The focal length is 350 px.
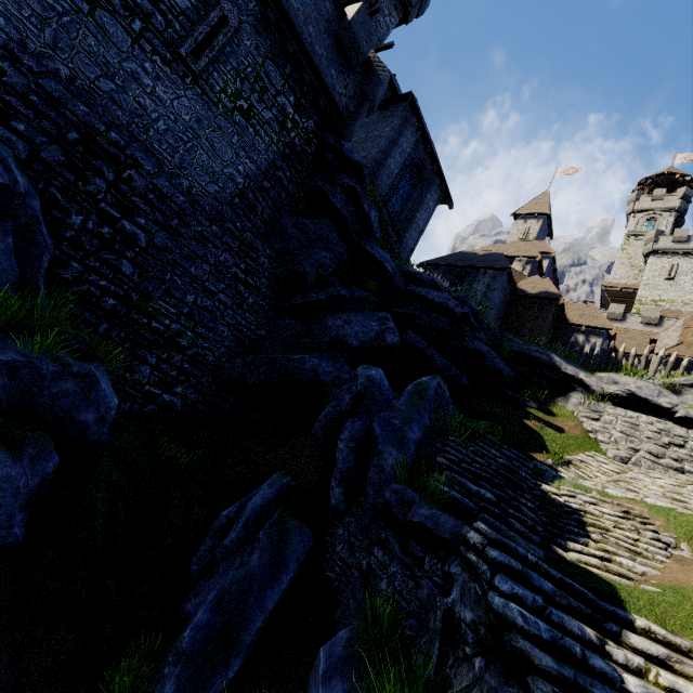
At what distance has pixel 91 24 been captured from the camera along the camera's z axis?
877 centimetres

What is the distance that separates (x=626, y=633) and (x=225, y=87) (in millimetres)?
16008

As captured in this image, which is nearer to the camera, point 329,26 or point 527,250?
point 329,26

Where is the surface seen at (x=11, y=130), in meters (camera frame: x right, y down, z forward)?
(-7.62, -4.91, 7.88)

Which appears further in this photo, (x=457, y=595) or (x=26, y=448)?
(x=26, y=448)

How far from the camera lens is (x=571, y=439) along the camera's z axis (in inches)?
562

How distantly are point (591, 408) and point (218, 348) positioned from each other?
15.8m

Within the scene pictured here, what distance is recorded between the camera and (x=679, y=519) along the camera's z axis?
24.2ft

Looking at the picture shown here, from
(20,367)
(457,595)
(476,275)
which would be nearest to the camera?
(457,595)

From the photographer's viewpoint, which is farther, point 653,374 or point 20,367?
point 653,374

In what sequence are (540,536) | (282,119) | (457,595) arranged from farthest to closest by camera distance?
(282,119) > (540,536) > (457,595)

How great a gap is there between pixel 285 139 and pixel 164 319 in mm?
8308

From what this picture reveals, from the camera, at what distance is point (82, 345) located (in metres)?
6.88

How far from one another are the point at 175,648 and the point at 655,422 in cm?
1746

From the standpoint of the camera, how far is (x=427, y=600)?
4820mm

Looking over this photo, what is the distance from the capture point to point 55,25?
27.3 ft

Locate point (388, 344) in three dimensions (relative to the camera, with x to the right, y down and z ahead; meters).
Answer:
(1.68, -0.07, 13.96)

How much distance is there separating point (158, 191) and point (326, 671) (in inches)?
464

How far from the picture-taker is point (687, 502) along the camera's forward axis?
8.58m

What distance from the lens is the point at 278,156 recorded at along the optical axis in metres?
13.3

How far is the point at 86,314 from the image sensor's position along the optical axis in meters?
9.05

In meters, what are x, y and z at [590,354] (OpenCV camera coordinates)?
(12.96, 0.43, 18.39)

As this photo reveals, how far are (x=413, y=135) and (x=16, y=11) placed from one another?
51.2 ft
